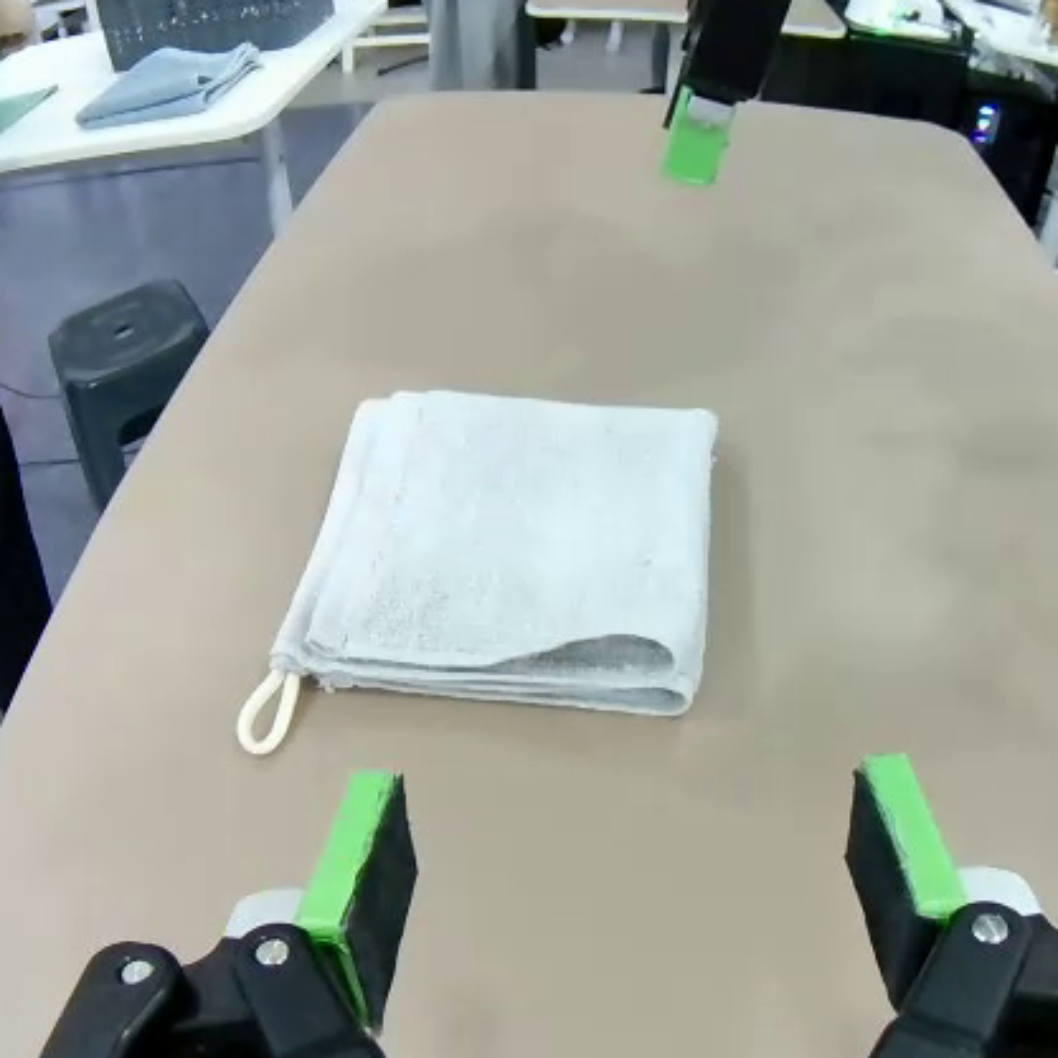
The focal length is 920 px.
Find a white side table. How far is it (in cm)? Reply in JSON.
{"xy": [298, 72], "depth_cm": 94.7}
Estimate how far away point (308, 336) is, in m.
0.542
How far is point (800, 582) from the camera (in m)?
0.417
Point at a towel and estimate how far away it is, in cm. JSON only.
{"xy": [518, 544], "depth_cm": 42.3}
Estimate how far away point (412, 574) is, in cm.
40.9
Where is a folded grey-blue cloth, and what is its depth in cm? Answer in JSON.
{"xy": [163, 79], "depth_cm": 81.7}
